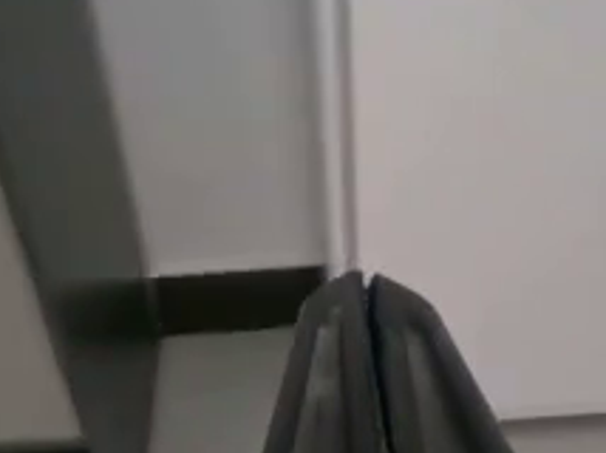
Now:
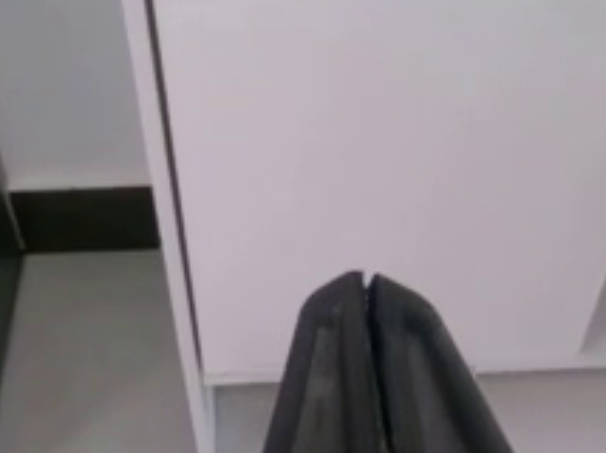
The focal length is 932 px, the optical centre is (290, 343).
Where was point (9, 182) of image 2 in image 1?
[153, 269]
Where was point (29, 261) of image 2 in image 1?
[167, 343]
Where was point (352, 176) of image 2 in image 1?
[502, 227]
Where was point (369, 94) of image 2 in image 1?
[521, 153]
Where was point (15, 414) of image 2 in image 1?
out of view
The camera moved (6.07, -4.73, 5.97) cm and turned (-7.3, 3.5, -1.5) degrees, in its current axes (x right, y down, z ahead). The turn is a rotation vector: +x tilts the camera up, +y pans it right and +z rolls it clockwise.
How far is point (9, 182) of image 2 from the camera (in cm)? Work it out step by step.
Match in image 1: (153, 269)
Lens distortion: small
Corrected for the turn = (153, 269) rotated by (7.3, -3.5, 1.5) degrees = (95, 142)
Shift in x = 95 - 9 = 86 px
Pixels from centre = 95 - 290 = -195 px
Depth = (focal length * move right - pixels from centre * move ahead) / shift = (932 * 6.07 - (-195) * 5.97) / 86 = (5657.24 - (-1164.15)) / 86 = 6821.39 / 86 = 79.3 cm
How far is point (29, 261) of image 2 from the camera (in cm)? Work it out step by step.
Match in image 1: (167, 343)
Lens distortion: small
Corrected for the turn = (167, 343) rotated by (7.3, -3.5, 1.5) degrees = (109, 219)
Shift in x = 109 - 29 = 80 px
Pixels from centre = 109 - 290 = -181 px
Depth = (focal length * move right - pixels from centre * move ahead) / shift = (932 * 6.07 - (-181) * 5.97) / 80 = (5657.24 - (-1080.57)) / 80 = 6737.81 / 80 = 84.2 cm
